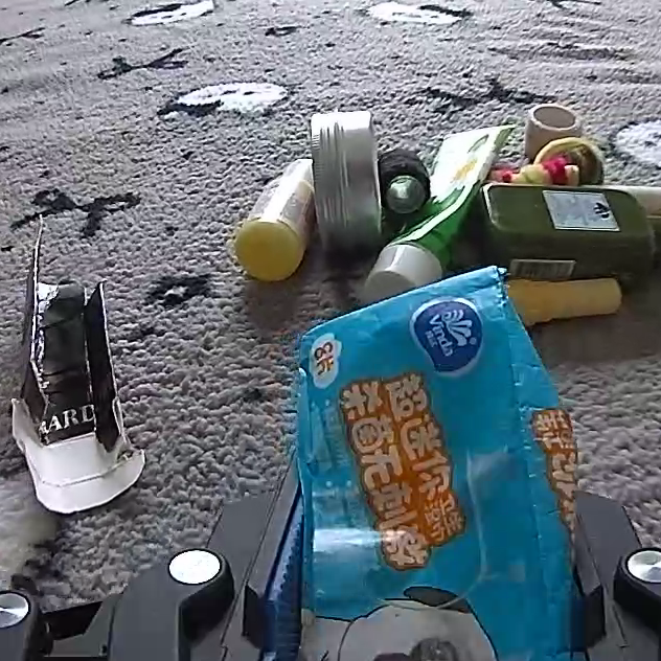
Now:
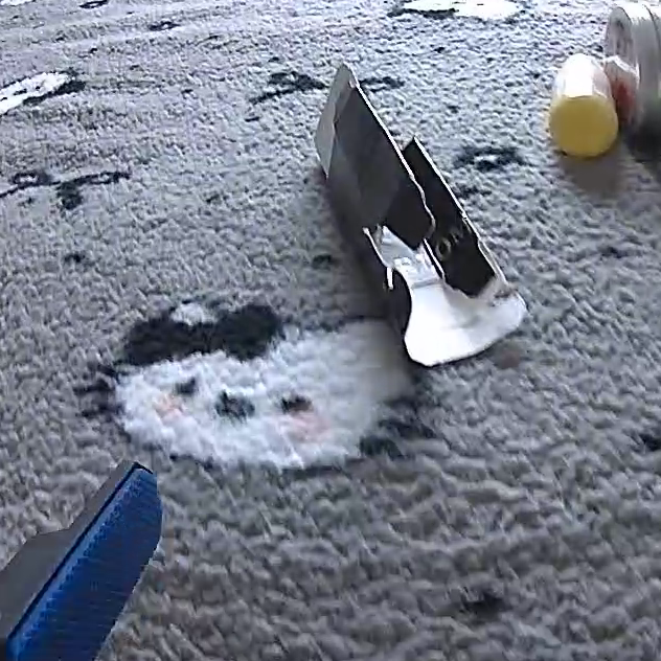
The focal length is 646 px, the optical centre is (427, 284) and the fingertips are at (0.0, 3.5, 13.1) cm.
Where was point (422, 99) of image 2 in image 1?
[147, 220]
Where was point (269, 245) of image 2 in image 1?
out of view
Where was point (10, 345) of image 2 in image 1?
out of view
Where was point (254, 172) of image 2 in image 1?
out of view
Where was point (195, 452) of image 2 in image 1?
out of view
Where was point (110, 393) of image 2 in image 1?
out of view
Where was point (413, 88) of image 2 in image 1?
[146, 206]
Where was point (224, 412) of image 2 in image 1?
out of view
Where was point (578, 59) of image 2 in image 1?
[302, 163]
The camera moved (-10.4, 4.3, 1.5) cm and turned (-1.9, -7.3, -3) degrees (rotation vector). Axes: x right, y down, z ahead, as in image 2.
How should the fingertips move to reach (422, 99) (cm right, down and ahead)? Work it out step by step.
Match in image 1: (147, 220)
Lens distortion: too large to triangulate
Depth ~ 32.3 cm
Right of the camera ~ -0.3 cm
Down from the camera ~ -9.5 cm
Offset = (right, down, depth) - fingertips = (-0.3, -9.5, 32.3) - (0.0, 3.5, 13.1) = (-0.3, -13.0, 19.2) cm
Between the fingers? no
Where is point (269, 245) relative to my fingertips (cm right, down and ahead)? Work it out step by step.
Match in image 1: out of view, so can't triangulate
Depth ~ 23.3 cm
Right of the camera = (x - centre x) * depth / focal length = (269 - 427) * 23.3 / 646 = -5.7 cm
Down from the camera = (y - centre y) * depth / focal length = (245 - 284) * 23.3 / 646 = -1.4 cm
Offset = (right, down, depth) - fingertips = (-5.7, -1.4, 23.3) - (0.0, 3.5, 13.1) = (-5.7, -4.9, 10.2) cm
Between the fingers? no
